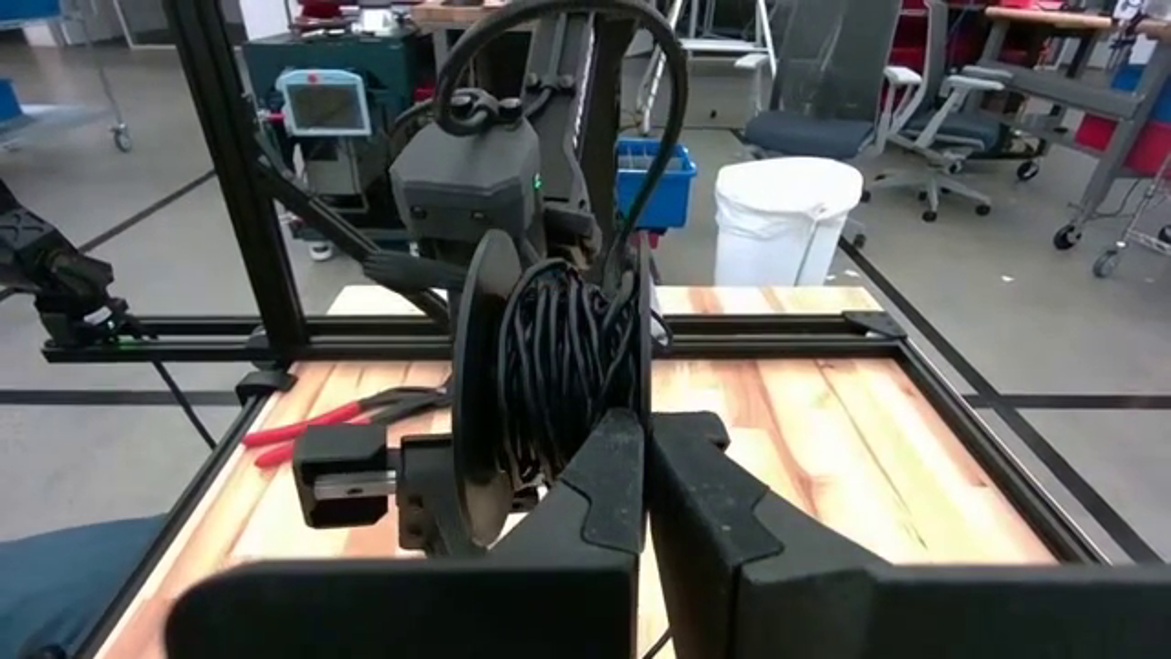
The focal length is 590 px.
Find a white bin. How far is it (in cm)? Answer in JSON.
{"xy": [787, 198], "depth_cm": 171.0}
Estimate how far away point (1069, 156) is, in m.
4.185
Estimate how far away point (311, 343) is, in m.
0.700
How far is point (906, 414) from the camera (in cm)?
62.7
